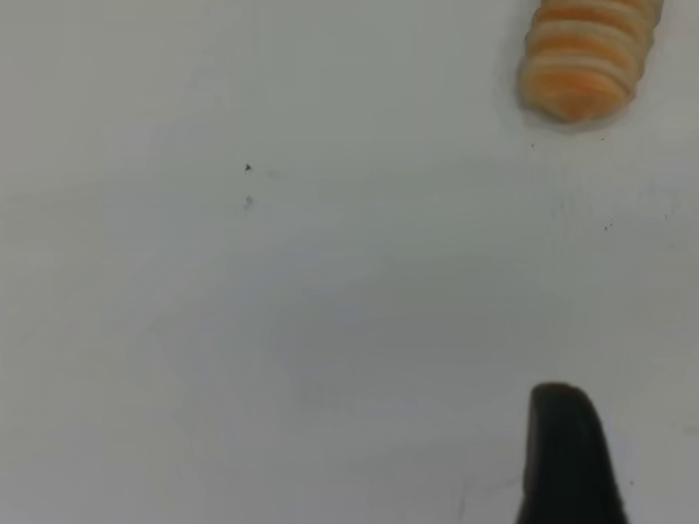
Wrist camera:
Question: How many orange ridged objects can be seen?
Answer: There is one orange ridged object.

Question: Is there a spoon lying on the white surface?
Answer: No, there is no spoon in view.

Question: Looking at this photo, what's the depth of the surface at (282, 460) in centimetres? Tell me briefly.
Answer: It's 42.9 centimeters away.

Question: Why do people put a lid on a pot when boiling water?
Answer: A lid keeps the heat in so the water boils sooner.

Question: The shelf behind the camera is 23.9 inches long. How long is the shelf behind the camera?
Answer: 23.9 inches

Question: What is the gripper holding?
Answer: Nothing that can be seen.

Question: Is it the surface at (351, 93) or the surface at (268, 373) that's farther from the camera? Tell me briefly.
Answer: the surface at (351, 93)

